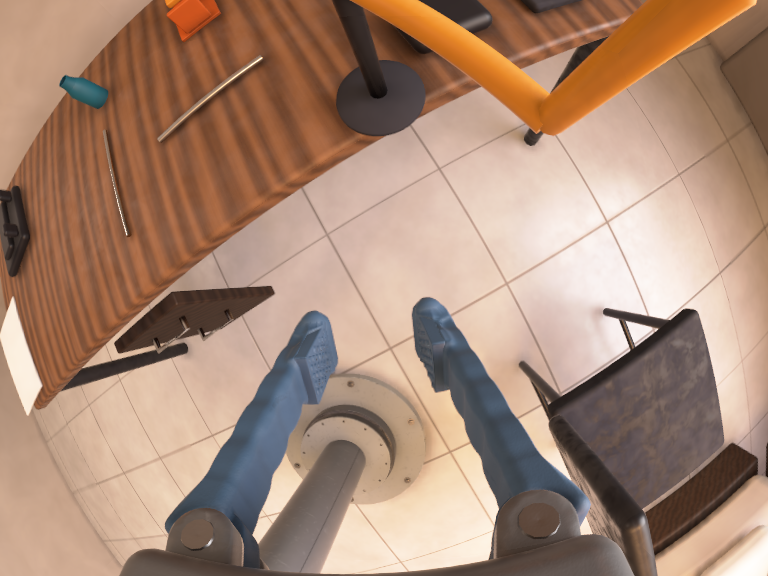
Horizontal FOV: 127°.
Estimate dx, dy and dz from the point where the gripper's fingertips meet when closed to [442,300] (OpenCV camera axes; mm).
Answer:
(200, 18, 967)

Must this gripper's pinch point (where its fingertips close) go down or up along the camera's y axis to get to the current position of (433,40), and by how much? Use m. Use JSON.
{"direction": "up", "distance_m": 0.183}

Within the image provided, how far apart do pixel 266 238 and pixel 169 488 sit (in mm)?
1428

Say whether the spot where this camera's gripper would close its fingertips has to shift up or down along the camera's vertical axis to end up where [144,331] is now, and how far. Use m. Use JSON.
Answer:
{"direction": "down", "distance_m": 0.065}

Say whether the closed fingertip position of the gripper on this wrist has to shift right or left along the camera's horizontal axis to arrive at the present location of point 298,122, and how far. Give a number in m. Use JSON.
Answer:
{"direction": "left", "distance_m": 0.113}

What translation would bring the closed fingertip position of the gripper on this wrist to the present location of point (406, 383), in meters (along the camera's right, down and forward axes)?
(0.083, 0.307, 0.993)

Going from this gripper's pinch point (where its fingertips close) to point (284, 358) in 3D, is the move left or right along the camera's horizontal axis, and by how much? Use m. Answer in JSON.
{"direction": "left", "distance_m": 0.037}

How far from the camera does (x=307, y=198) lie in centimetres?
119.9

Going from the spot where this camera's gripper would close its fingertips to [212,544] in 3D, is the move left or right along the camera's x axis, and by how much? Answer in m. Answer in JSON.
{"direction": "left", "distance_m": 0.033}

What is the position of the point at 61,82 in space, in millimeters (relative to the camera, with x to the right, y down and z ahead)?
(-644, -410, 386)

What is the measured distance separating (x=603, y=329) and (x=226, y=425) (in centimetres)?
152.8

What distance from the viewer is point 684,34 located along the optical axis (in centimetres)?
5.7

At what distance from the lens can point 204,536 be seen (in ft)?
0.19

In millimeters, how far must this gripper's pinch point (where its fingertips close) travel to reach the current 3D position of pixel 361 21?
275

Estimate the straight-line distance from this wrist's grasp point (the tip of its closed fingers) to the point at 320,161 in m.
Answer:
0.33

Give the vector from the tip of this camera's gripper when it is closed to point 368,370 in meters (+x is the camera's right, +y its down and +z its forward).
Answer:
(-0.049, 0.264, 1.011)

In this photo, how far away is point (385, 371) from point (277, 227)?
0.65 meters

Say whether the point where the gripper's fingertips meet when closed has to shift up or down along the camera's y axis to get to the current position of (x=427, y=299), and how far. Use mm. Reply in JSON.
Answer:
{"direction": "up", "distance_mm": 18}

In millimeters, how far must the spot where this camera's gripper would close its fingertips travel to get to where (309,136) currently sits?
354

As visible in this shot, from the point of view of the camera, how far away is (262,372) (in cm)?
124.8
